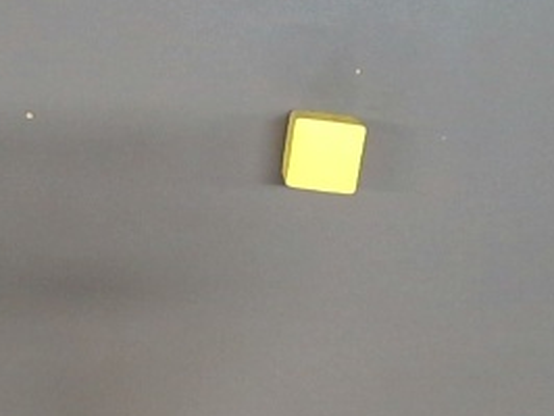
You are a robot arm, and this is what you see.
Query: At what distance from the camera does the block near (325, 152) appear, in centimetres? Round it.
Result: 58 centimetres.
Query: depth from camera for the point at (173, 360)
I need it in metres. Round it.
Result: 0.66 metres.
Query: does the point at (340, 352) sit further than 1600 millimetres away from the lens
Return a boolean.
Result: False
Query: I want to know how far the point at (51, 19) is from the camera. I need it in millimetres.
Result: 594 millimetres.
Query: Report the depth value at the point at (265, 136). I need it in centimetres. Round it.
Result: 62 centimetres.
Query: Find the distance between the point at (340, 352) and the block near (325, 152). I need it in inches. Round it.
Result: 7 inches.
